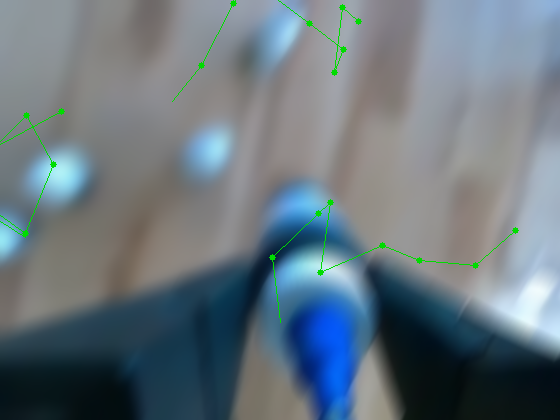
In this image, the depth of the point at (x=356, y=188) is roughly 22 cm.
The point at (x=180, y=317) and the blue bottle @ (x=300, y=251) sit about 4 cm from each other.
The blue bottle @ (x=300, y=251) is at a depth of 10 cm.
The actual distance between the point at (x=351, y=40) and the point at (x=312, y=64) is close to 3 cm.
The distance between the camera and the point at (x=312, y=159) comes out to 21 cm.
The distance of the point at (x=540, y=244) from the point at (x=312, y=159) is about 19 cm.
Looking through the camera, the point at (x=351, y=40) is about 22 cm away.
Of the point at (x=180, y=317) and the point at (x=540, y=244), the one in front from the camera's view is the point at (x=180, y=317).
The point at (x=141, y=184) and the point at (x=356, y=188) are 12 cm apart.
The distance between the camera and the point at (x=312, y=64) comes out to 21 cm.
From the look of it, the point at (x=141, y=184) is 18 cm from the camera.
